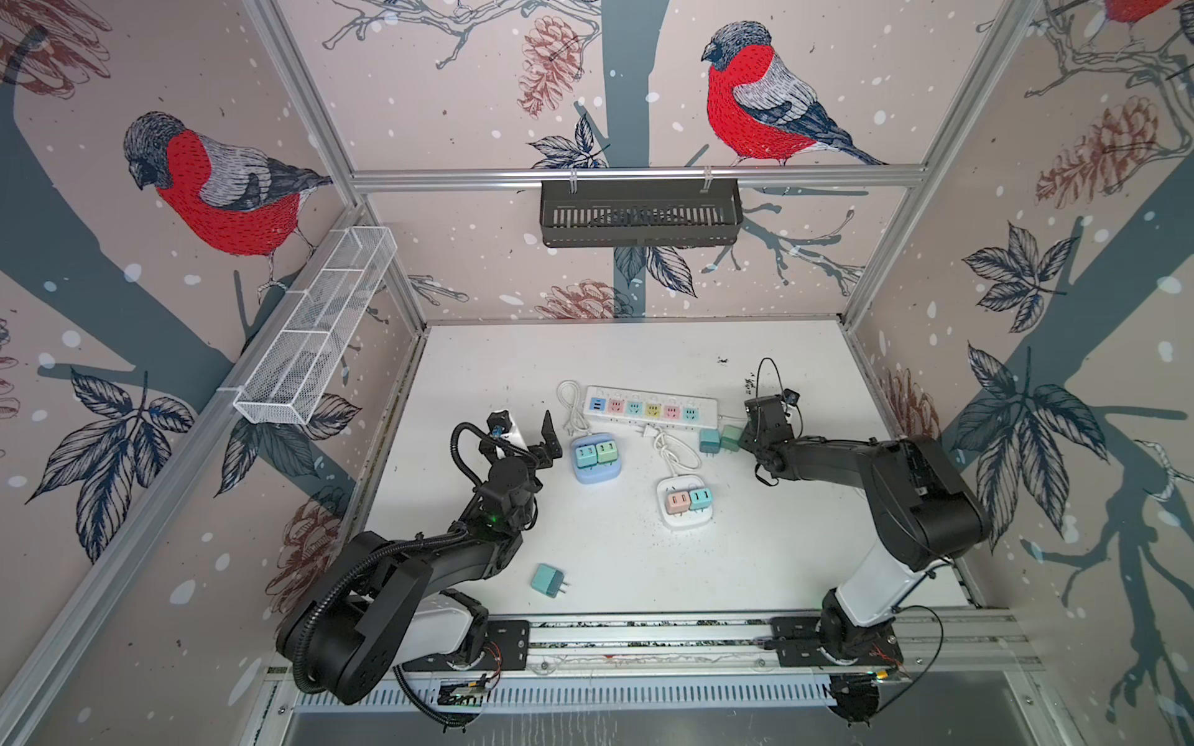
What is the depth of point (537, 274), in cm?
116.1
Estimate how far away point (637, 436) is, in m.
1.00
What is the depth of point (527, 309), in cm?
125.8
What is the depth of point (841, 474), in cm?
59.5
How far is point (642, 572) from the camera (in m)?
0.83
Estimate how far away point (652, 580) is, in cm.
81.9
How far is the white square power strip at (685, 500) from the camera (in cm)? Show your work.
True size: about 10.6 cm
Edge pixels: (685, 472), (685, 528)
Size in pixels = 528 - 472 = 56 px
Focal length: about 450 px
Depth = focal length * true size / size in pixels = 450 * 10.6 / 56 = 85.2 cm
